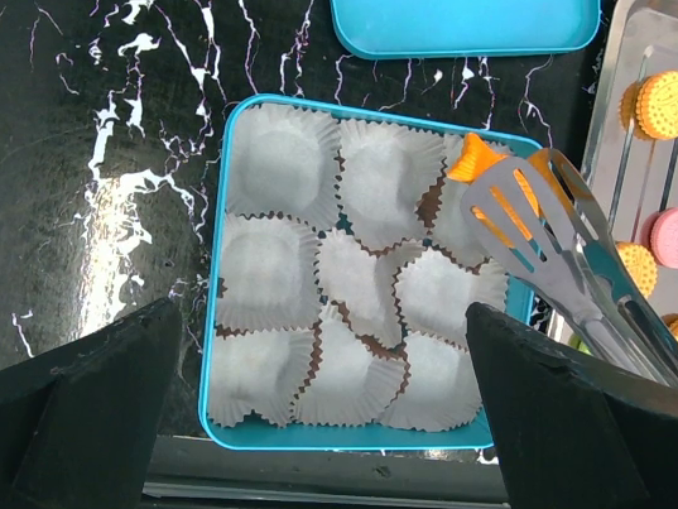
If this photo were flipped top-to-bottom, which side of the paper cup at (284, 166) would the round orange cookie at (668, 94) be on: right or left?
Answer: Right.
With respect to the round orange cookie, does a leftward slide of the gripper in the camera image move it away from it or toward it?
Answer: Away from it.
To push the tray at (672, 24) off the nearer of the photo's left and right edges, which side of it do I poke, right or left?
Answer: Left.
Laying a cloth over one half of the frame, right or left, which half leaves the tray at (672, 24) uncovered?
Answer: Left.
